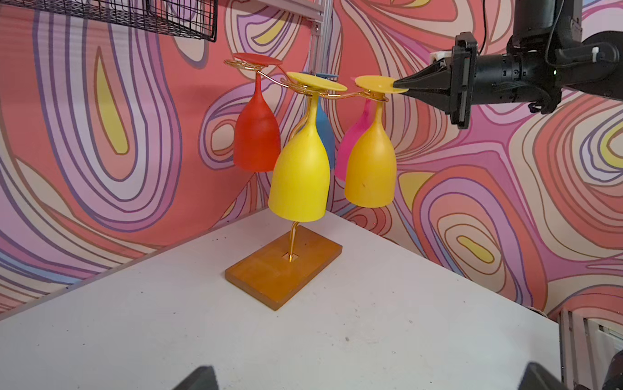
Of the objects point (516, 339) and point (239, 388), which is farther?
point (516, 339)

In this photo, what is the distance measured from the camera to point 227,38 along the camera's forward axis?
0.655 m

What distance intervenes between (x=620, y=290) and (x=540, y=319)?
16.2 cm

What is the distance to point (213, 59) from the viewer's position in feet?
2.123

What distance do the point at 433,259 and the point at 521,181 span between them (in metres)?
0.281

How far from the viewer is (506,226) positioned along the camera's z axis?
2.009 feet

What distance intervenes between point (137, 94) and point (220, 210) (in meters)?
0.284

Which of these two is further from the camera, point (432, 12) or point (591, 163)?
point (432, 12)

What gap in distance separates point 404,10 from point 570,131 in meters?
0.413

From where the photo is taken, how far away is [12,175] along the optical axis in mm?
486

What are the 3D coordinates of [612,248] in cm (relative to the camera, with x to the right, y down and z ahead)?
(57.8, 9.5, 49.5)

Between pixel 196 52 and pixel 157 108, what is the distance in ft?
0.396

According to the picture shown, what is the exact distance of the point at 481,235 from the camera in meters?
0.653

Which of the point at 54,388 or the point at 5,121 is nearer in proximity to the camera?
the point at 54,388

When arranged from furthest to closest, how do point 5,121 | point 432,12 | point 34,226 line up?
point 432,12
point 34,226
point 5,121

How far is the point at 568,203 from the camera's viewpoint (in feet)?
1.726

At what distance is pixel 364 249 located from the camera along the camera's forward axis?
703 mm

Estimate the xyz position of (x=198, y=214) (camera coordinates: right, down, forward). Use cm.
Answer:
(-24.0, 4.2, 72.4)

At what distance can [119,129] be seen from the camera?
0.564m

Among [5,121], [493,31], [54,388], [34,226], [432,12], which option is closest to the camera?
[54,388]

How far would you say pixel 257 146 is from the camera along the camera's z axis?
1.799 ft

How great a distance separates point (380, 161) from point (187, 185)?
1.396 feet

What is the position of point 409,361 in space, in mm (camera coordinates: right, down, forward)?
(154, 243, 445)
